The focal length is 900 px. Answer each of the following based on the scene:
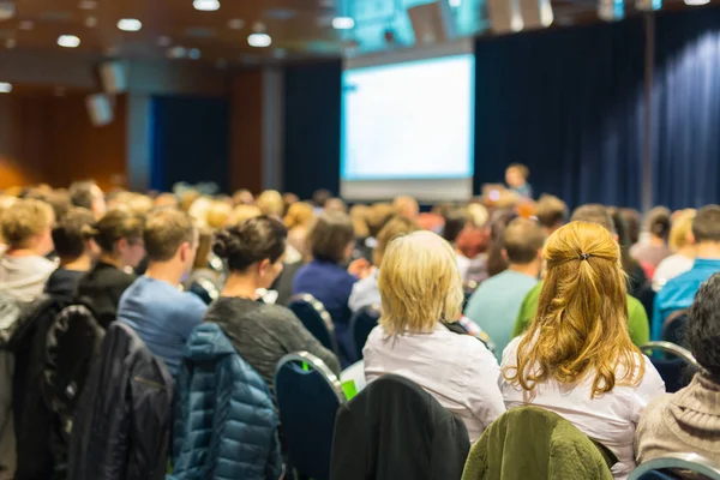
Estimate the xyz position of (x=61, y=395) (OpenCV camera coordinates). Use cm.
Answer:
(-121, 63, 368)

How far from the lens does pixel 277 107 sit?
18.2 m

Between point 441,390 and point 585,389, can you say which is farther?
point 441,390

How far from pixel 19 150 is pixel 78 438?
19.3 metres

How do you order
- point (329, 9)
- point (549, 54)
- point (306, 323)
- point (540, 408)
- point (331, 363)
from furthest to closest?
1. point (549, 54)
2. point (329, 9)
3. point (306, 323)
4. point (331, 363)
5. point (540, 408)

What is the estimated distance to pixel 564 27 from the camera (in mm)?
13180

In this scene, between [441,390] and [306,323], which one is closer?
[441,390]

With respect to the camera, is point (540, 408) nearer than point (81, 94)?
Yes

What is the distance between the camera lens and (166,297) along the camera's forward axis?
134 inches

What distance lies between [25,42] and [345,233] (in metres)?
12.2

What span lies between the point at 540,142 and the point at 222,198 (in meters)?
5.39

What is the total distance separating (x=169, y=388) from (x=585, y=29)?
11.2 meters

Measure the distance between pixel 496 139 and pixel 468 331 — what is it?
39.2ft

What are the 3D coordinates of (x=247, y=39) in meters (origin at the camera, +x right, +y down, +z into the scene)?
(-1.78, -3.19, 14.37)

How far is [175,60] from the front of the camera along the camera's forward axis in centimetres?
1764

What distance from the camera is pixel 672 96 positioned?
1191cm

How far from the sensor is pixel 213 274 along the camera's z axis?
16.7 ft

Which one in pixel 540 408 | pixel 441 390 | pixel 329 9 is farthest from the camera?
pixel 329 9

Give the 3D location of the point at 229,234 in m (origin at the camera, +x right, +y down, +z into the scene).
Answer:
(-0.47, -0.02, 3.28)

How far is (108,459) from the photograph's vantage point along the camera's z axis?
3.14 m

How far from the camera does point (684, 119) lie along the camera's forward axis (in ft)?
38.7

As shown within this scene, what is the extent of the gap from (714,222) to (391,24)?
8.82m

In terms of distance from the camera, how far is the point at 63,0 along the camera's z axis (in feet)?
36.4
